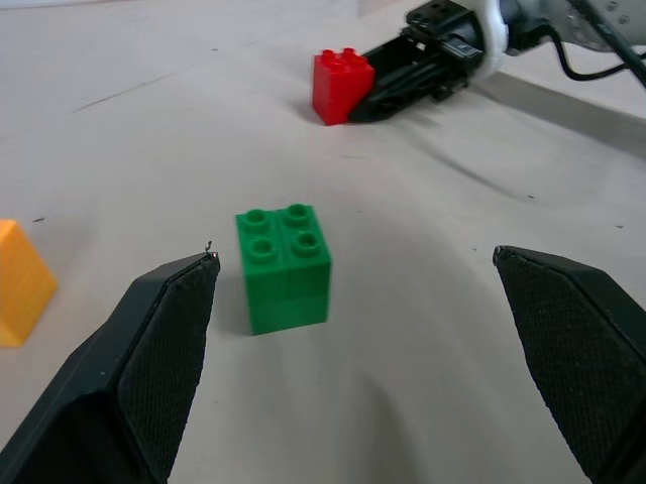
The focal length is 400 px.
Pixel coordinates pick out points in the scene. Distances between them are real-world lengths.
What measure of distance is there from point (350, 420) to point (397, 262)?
0.079 m

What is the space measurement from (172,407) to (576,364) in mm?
73

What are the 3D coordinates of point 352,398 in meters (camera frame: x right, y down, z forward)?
(0.010, 0.055, 0.139)

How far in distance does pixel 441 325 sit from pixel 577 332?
92 millimetres

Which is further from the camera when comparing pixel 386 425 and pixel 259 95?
pixel 259 95

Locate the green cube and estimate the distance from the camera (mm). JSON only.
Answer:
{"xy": [283, 267], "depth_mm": 135}

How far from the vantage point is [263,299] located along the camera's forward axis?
0.143 m

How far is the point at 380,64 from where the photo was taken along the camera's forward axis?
0.279m

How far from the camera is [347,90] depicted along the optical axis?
26.3 cm

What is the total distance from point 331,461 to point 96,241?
0.147 m

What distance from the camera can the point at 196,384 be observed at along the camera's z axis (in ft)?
0.271

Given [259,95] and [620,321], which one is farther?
[259,95]

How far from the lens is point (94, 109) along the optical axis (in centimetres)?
28.6

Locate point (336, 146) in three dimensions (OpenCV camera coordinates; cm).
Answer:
(0.9, -6.4, 26.2)

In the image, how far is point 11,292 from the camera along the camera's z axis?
143mm

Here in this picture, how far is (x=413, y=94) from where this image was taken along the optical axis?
27.6 centimetres

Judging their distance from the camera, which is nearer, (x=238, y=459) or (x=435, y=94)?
(x=238, y=459)

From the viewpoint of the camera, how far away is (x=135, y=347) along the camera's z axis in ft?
0.204
